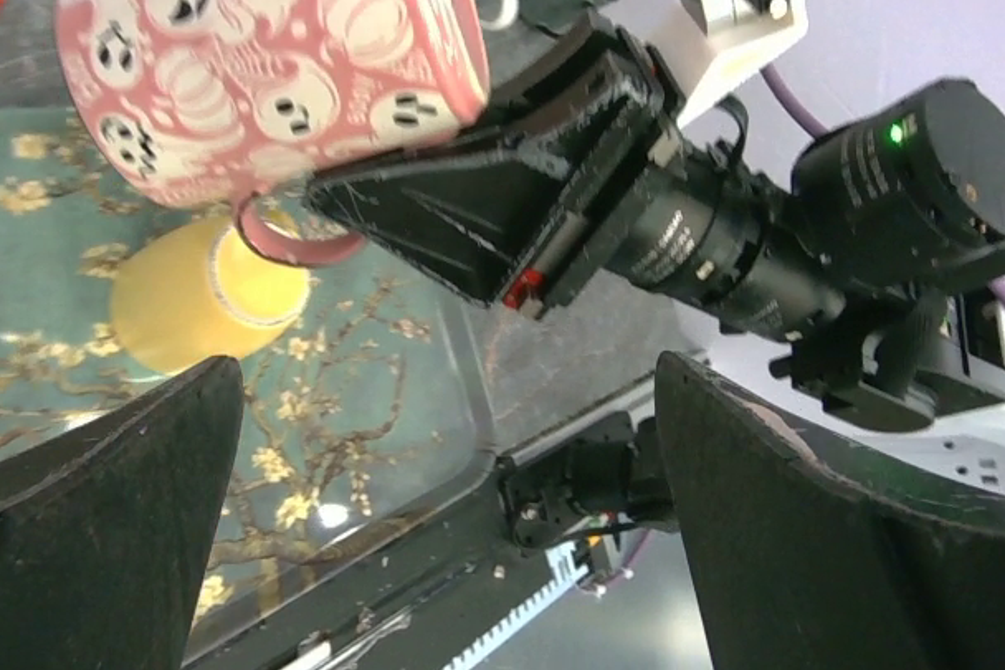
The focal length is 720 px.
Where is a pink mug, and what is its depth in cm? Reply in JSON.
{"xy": [275, 55], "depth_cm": 20.5}
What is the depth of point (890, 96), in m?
0.69
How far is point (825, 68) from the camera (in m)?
0.72
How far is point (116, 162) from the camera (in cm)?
22.8
